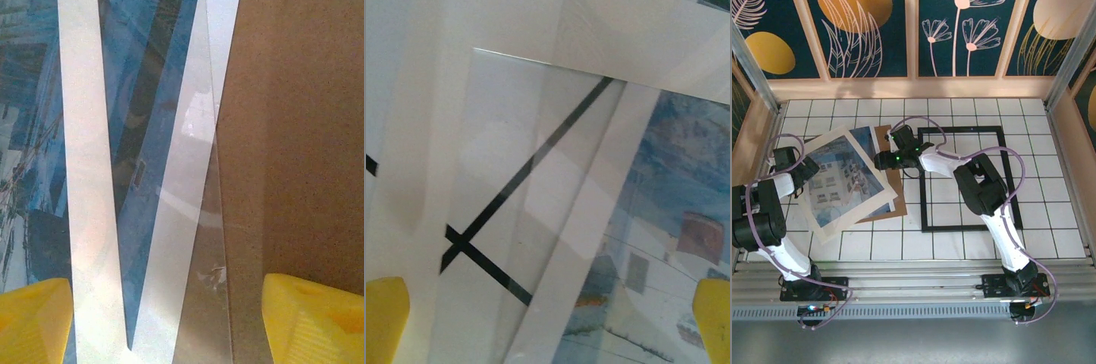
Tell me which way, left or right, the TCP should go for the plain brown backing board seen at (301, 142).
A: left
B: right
B: right
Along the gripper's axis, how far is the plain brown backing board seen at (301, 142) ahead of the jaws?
2.0 cm
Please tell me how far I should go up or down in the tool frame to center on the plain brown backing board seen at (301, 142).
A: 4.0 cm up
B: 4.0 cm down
A: 4.0 cm up
